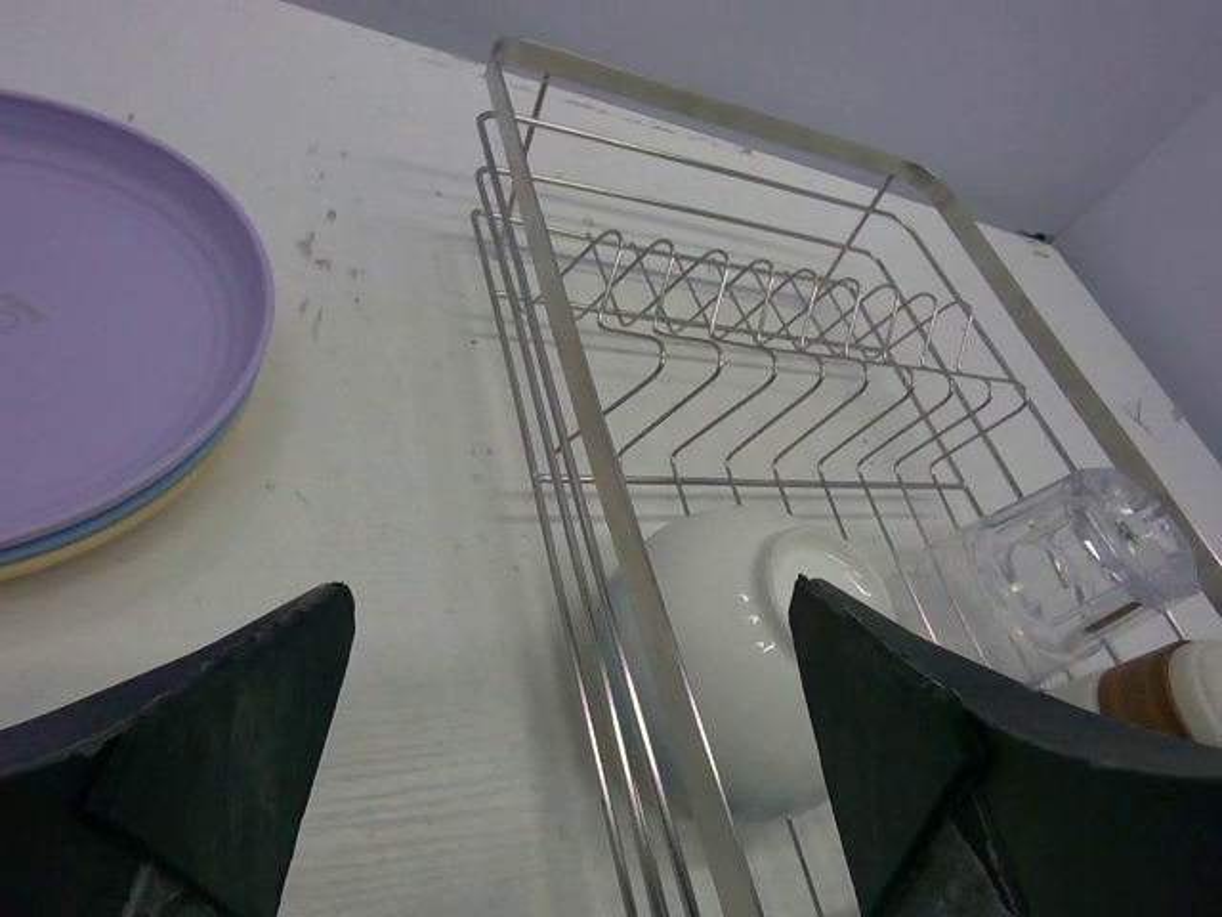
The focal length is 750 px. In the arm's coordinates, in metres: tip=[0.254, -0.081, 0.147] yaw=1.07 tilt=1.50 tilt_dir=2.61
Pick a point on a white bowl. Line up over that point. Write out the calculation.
White bowl: pixel (728, 564)
Going straight down, the gripper lands at: (430, 771)
Error right in the image ≈ 0.075 m
Error up in the image ≈ 0.055 m
Image right, in the arm's axes = (cos(yaw), sin(yaw)) = (cos(1.07), sin(1.07)) = (0.480, 0.877)
Image up, in the arm's axes = (-sin(yaw), cos(yaw)) = (-0.877, 0.480)
Move = error right × image right + error up × image up = 0.075 × (0.480, 0.877) + 0.055 × (-0.877, 0.480) = (-0.012, 0.092) m
Target = tip + move = (0.254, -0.081) + (-0.012, 0.092) = (0.242, 0.011) m
Distance to move = √((-0.012)² + 0.092²) = 0.093 m
Lined up before the move (within 0.02 m)? 0.093 ≥ 0.02, so no
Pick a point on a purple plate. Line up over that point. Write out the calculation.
Purple plate: pixel (134, 266)
Going straight down, the gripper lands at: (430, 771)
Error right in the image ≈ -0.145 m
Error up in the image ≈ 0.161 m
Image right, in the arm's axes = (cos(yaw), sin(yaw)) = (cos(1.07), sin(1.07)) = (0.480, 0.877)
Image up, in the arm's axes = (-sin(yaw), cos(yaw)) = (-0.877, 0.480)
Move = error right × image right + error up × image up = -0.145 × (0.480, 0.877) + 0.161 × (-0.877, 0.480) = (-0.211, -0.050) m
Target = tip + move = (0.254, -0.081) + (-0.211, -0.050) = (0.043, -0.131) m
Distance to move = √((-0.211)² + (-0.050)²) = 0.217 m
Lined up before the move (within 0.02 m)? 0.217 ≥ 0.02, so no
